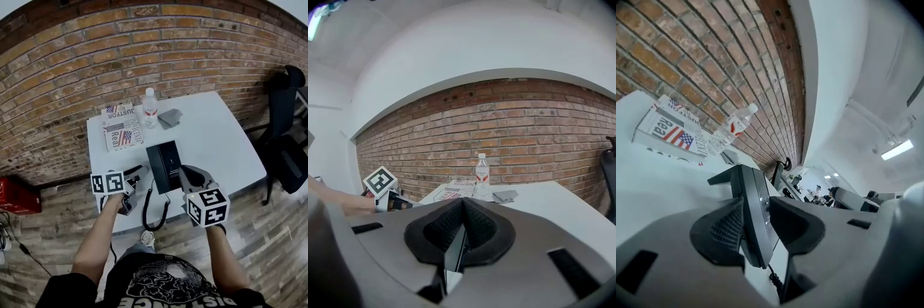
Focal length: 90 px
Input: I'd like the distance from the camera to the point at x=786, y=136.
[a] 468mm
[b] 1002mm
[c] 219mm
[d] 102mm
Output: [b] 1002mm
Input: How far is the black handset at x=751, y=186 from me, looking through this camera?
[a] 161mm
[b] 81mm
[c] 41mm
Output: [a] 161mm
Input: Distance, the point at x=700, y=200 to the point at x=802, y=165?
[a] 8713mm
[b] 3074mm
[c] 14669mm
[d] 5176mm
Output: [b] 3074mm
Input: What distance is the point at x=763, y=167 from the camera at?
[a] 351mm
[b] 1170mm
[c] 641mm
Output: [b] 1170mm
Input: Which lies at a shorter distance from the camera: the point at x=726, y=107 or the point at x=700, y=200?
[a] the point at x=726, y=107
[b] the point at x=700, y=200
Output: [b] the point at x=700, y=200
